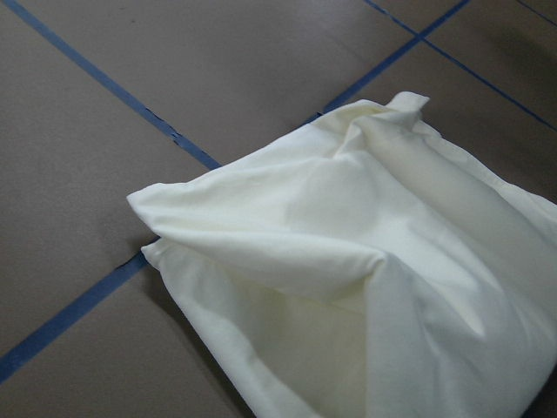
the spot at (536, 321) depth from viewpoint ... 28.9 centimetres
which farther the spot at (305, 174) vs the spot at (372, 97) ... the spot at (372, 97)
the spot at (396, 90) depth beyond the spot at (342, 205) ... 16.0 centimetres
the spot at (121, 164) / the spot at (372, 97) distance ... 26.9 centimetres
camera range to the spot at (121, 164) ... 27.0 centimetres
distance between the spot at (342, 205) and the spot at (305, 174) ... 3.5 centimetres
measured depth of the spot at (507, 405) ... 24.0 centimetres
